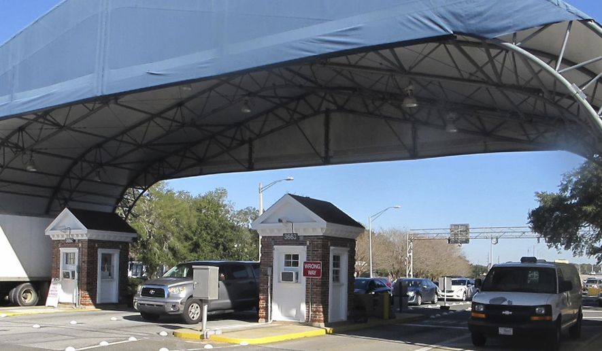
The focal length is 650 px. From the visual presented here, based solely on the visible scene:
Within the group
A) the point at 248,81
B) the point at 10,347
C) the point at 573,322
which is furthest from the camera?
the point at 248,81

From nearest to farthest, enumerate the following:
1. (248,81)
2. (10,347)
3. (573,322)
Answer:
(10,347)
(573,322)
(248,81)

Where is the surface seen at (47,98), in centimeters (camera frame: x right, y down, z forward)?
(-733, -223, 1878)

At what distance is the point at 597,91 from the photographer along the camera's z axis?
17062 mm

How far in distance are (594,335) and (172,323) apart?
40.8 ft

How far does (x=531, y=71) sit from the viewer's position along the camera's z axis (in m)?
13.9

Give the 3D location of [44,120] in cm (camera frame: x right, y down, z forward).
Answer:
(-908, -196, 2302)

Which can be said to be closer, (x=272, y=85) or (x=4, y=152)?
(x=272, y=85)

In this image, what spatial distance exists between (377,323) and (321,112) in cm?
930

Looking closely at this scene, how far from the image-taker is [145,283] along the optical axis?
2055 centimetres

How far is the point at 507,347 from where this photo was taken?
15492 mm

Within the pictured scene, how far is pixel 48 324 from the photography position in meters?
18.9

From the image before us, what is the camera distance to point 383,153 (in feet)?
85.3

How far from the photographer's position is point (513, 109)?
67.0ft

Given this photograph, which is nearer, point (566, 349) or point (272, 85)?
point (566, 349)

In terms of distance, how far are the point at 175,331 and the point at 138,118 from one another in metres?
10.4

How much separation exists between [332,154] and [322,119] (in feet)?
4.90

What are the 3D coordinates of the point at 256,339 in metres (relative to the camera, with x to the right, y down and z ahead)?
(-1.06, 3.88, 15.41)

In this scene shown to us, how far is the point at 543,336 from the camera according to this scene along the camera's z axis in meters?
14.5

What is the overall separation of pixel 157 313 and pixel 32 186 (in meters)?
14.0

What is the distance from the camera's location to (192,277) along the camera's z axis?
20484 mm

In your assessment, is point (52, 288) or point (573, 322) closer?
point (573, 322)

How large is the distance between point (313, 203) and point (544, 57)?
816cm
